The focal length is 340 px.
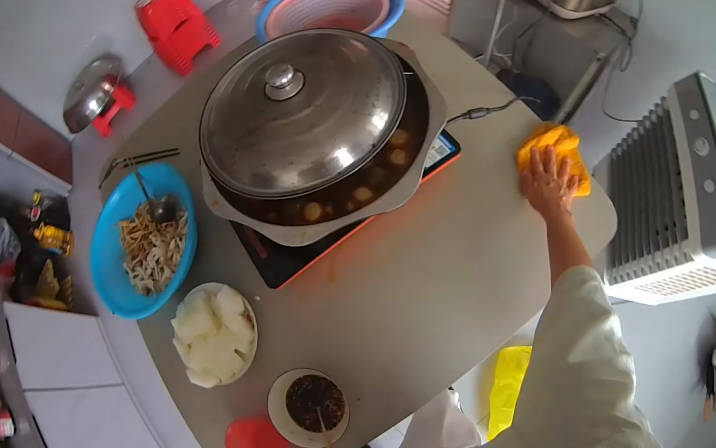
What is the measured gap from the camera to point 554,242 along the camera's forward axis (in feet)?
1.441

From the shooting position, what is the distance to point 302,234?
1.359 feet

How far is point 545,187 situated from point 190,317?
0.646 meters

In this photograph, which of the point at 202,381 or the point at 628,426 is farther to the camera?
the point at 202,381

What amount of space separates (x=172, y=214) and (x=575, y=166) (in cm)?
82.1

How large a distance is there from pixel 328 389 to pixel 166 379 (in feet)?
1.179

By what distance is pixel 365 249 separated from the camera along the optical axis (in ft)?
1.928

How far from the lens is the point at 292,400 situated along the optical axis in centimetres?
49.6

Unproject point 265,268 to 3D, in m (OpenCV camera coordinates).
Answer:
(-0.148, 0.068, 0.520)

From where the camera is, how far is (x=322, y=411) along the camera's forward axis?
18.92 inches

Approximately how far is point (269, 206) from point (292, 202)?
0.038m

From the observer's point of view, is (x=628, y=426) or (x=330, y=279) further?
(x=330, y=279)

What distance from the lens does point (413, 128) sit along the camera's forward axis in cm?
50.0

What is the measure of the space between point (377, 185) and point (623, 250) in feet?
2.375

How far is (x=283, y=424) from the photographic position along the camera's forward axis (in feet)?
1.521

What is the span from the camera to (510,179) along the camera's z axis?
581 mm

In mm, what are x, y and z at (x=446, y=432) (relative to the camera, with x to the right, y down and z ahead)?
(166, 409, 555)

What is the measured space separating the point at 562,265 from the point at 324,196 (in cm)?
35.6

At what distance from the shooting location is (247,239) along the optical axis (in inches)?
20.93

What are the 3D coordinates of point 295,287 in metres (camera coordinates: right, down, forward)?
(-0.111, 0.110, 0.586)
